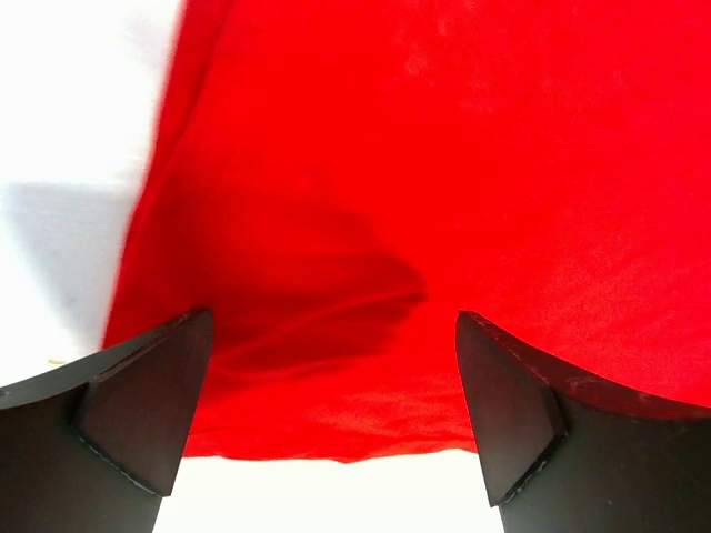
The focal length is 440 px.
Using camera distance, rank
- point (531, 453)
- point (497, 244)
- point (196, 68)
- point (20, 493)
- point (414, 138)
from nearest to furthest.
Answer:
1. point (20, 493)
2. point (531, 453)
3. point (196, 68)
4. point (414, 138)
5. point (497, 244)

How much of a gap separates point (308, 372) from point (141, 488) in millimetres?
94

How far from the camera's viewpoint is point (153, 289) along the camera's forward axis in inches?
5.65

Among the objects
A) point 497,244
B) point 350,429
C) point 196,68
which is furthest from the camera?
point 350,429

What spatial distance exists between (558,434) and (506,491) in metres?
0.034

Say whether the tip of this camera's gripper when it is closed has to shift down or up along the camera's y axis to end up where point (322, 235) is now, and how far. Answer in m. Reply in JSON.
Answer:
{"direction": "up", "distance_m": 0.028}

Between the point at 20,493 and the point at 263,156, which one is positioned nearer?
the point at 20,493

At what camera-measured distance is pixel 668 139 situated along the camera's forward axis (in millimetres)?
151

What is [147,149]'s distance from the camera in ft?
0.392

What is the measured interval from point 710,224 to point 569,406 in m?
0.161

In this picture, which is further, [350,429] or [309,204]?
[350,429]

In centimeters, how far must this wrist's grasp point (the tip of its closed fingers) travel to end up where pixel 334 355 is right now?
3.5

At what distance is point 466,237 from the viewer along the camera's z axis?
15.8 cm

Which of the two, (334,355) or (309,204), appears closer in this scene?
(309,204)

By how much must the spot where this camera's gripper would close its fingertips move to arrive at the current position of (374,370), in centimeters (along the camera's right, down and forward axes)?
(1.7, 2.6, 4.0)

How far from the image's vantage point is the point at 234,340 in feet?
0.540

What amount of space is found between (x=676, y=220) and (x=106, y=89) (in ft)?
0.675

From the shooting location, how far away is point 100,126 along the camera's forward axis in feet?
0.372

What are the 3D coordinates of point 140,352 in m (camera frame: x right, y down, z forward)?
(-0.049, 0.019, 0.103)

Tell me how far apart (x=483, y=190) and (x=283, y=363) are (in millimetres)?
102

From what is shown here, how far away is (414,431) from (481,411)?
0.119 m

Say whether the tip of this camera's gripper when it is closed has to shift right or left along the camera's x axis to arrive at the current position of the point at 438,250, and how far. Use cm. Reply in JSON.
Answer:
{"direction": "right", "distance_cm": 3.9}

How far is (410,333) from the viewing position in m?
0.182

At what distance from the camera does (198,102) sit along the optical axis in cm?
11.2

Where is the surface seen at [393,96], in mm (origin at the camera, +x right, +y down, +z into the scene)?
(13, -49, 122)

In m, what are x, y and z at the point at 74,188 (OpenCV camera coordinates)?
(-0.076, -0.023, 0.121)

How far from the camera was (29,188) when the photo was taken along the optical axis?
0.389ft
